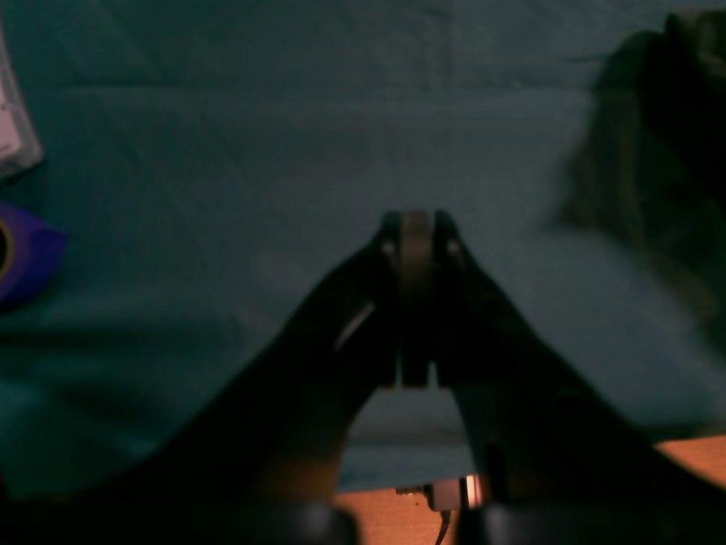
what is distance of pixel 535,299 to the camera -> 19.0 centimetres
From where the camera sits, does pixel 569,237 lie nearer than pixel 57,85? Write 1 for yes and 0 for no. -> 1
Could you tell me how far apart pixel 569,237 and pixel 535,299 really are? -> 3.6 centimetres
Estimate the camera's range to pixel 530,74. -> 20.1 centimetres
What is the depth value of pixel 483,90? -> 20.2 centimetres
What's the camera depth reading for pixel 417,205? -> 20.0 centimetres
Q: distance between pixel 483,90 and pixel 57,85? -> 21.4 centimetres
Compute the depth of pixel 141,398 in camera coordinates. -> 20.4 centimetres
